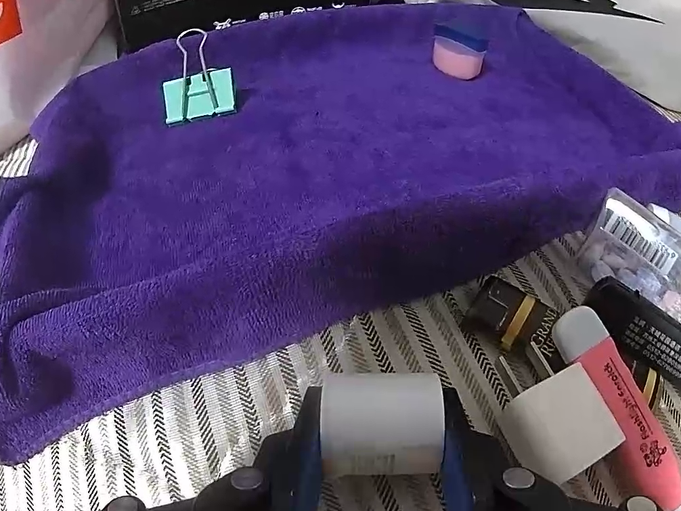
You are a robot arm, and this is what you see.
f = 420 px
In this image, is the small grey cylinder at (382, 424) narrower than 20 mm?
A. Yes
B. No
B

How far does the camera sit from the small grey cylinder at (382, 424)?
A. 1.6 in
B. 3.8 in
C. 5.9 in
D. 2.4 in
B

